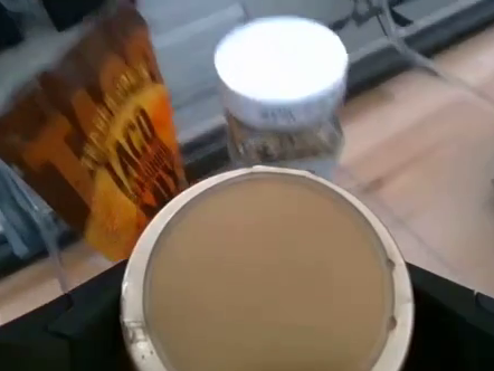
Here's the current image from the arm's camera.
tool tip to the orange packet along axis: 3.3 centimeters
the orange packet side relative to gripper (left/right): left
fingers closest to the white-lid jar at (282, 83) or the tan-lid jar at (259, 281): the tan-lid jar
tool-frame up/down offset to the orange packet: 3.0 centimeters up
